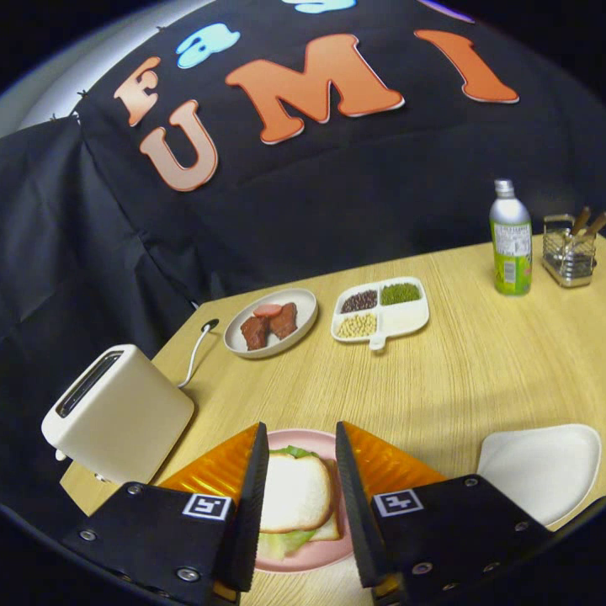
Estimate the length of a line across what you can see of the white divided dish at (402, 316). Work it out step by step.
True size ≈ 16.5 cm
Edge pixels: (331, 324), (428, 306)
Size in pixels = √((428 − 331)² + (324 − 306)²) = 99 px
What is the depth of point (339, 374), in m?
0.376
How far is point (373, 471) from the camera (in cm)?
8.8
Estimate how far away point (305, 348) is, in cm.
45.6
